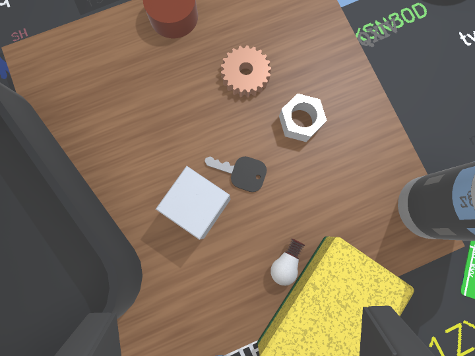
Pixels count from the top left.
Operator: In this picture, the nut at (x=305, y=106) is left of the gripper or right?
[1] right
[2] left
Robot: 1
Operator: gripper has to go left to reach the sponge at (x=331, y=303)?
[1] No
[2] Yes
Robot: 1
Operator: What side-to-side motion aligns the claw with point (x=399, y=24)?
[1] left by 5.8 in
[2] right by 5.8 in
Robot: 2
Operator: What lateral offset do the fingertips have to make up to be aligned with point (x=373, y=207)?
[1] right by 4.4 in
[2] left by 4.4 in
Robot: 1
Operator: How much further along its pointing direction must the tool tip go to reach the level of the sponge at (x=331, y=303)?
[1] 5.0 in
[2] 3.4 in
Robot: 2
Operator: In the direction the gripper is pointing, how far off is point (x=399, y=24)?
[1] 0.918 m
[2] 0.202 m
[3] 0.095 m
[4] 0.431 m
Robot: 2
